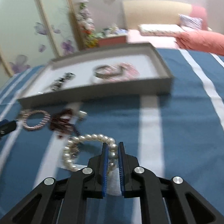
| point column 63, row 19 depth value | 143.5 cm |
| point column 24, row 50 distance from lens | 92.7 cm |
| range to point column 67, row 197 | 5.0 cm |
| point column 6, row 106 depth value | 29.5 cm |
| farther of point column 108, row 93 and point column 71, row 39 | point column 71, row 39 |
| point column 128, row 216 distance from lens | 9.1 cm |
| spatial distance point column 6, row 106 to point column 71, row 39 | 190.2 cm |
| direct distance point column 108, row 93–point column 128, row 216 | 17.7 cm |
